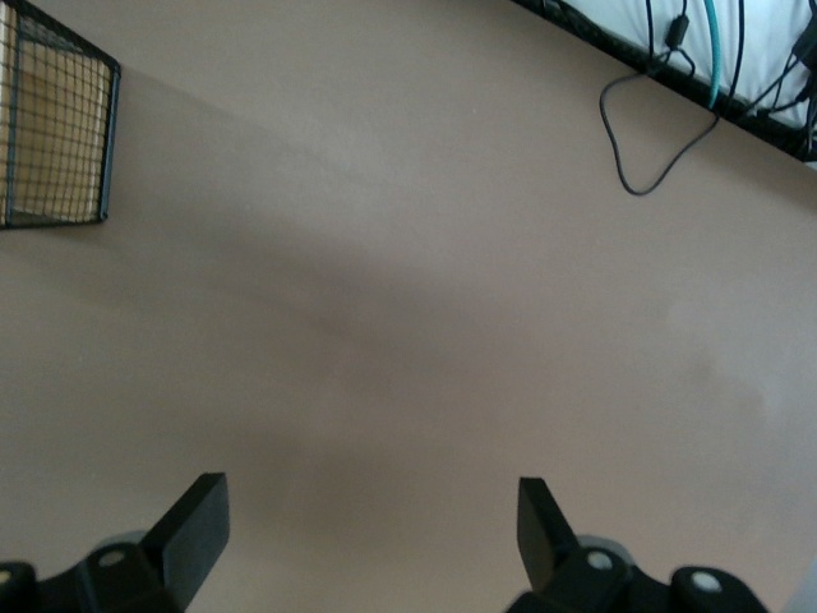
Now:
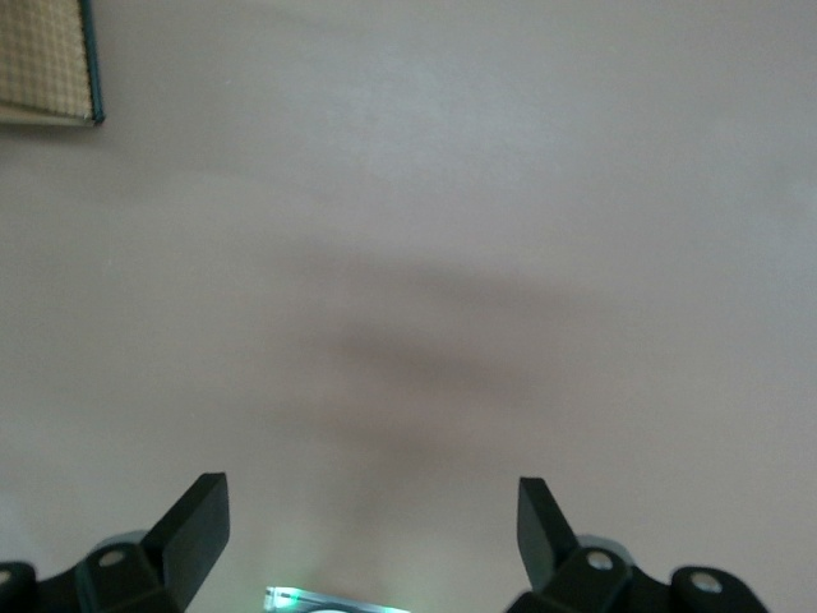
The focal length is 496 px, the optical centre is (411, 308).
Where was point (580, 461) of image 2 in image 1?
[517, 582]
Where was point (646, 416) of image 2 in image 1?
hidden
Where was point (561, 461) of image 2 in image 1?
[500, 582]
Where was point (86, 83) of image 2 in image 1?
[95, 189]
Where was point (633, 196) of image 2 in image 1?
[595, 362]
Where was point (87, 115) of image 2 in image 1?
[91, 216]
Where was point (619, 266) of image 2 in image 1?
[575, 418]
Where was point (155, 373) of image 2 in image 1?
[109, 475]
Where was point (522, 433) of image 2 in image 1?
[471, 555]
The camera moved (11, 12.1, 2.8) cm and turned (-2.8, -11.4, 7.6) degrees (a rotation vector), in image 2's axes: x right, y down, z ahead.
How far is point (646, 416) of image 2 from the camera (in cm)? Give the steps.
In image 1: hidden, so can't triangulate
Depth by eye ≈ 59.1 cm
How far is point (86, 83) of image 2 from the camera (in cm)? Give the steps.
In image 1: (95, 189)
Lens distortion: small
Without the rotation = (95, 189) rotated by (2.8, 11.4, -7.6) degrees = (204, 209)
Disparity in y = 209 − 83 = 126 px
Pixels from centre = 209 − 308 = -99 px
Depth = (focal length × move down − pixels from centre × move ahead) / disparity = (496 × 12.1 − (-99) × 2.8) / 126 = (6001.6 − (-277.2)) / 126 = 6278.8 / 126 = 49.8 cm
